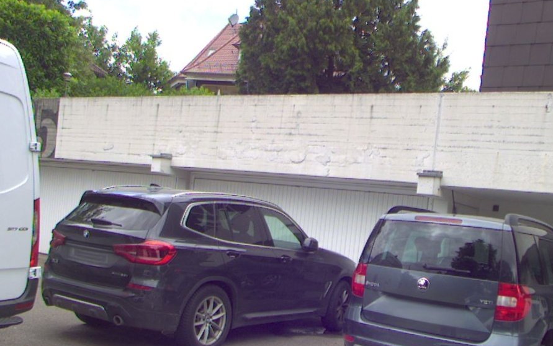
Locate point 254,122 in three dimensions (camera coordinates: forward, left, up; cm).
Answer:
(1094, 38, 84)

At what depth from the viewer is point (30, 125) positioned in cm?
525

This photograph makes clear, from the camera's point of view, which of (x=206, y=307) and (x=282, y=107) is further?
(x=282, y=107)

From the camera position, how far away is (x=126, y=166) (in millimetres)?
13320

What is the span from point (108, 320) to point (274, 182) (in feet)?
19.4

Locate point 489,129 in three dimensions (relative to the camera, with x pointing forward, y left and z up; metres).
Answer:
(8.63, -3.01, 0.58)

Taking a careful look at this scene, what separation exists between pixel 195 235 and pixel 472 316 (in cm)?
284

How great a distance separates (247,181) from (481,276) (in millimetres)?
7318

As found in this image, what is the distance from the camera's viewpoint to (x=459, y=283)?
4.72m

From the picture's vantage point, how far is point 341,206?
34.4 ft

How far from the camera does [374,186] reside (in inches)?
401

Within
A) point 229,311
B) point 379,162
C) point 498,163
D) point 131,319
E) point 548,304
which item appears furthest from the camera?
point 379,162

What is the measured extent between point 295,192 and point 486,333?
663 cm

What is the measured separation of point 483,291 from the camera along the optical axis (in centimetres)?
466

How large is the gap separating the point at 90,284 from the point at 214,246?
1.28 meters

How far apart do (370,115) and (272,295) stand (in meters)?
3.78

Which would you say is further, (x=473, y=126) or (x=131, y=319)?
(x=473, y=126)

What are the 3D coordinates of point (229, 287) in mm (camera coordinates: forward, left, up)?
(6528, 505, -1190)

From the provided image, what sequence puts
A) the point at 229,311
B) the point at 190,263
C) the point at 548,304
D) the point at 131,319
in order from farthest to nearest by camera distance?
the point at 229,311
the point at 190,263
the point at 131,319
the point at 548,304

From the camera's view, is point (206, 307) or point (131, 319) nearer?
point (131, 319)

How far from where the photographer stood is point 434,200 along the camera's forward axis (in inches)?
378

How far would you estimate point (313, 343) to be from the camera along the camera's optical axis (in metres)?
7.42

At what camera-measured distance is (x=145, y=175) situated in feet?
43.2
